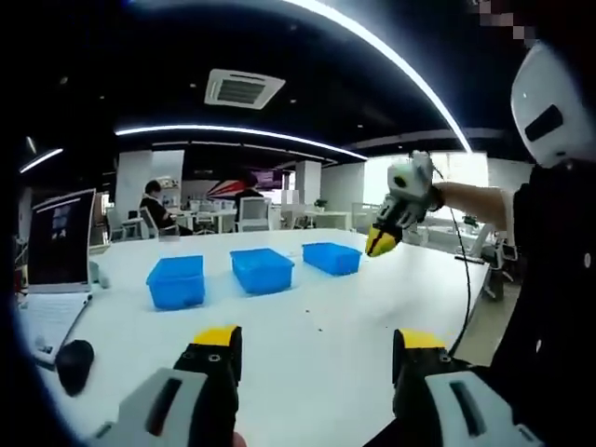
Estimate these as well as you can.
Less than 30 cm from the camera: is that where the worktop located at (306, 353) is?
Yes

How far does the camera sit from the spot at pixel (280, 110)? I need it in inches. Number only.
107.6

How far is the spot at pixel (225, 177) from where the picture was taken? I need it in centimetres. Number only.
477.3

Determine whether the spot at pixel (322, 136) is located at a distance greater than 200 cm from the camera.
Yes

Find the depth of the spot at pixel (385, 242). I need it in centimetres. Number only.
30.0

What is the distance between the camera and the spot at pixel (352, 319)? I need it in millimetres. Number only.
310

